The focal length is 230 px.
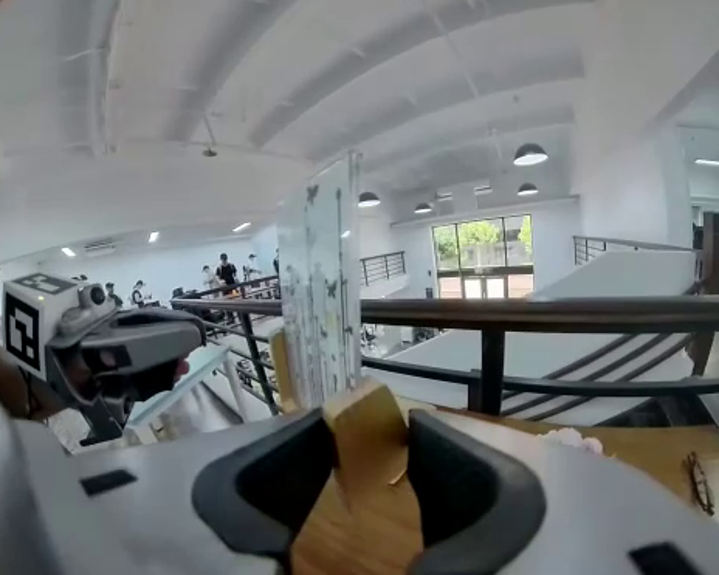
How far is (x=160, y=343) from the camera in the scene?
0.508ft

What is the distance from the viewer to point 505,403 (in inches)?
71.47

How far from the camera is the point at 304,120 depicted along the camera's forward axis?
3.680 meters

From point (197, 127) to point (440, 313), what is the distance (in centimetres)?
430.9

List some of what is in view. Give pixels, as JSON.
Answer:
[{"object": "card", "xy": [330, 276]}]

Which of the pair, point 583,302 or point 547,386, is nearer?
point 583,302

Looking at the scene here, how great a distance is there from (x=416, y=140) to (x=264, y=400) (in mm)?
5409

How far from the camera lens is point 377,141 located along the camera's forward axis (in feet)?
14.939

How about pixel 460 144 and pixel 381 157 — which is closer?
pixel 460 144

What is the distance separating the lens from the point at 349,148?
14.635 feet

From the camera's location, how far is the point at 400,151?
499.1cm

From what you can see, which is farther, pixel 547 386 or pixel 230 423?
pixel 230 423

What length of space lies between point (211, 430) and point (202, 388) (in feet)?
3.067

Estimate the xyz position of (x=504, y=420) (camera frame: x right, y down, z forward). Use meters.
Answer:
(0.356, 0.332, 0.473)

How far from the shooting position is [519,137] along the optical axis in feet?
13.003

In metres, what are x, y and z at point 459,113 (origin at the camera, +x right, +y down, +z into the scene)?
(1.833, -3.297, 3.629)

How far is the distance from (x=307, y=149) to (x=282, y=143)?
612 millimetres

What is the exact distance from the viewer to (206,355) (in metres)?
1.269
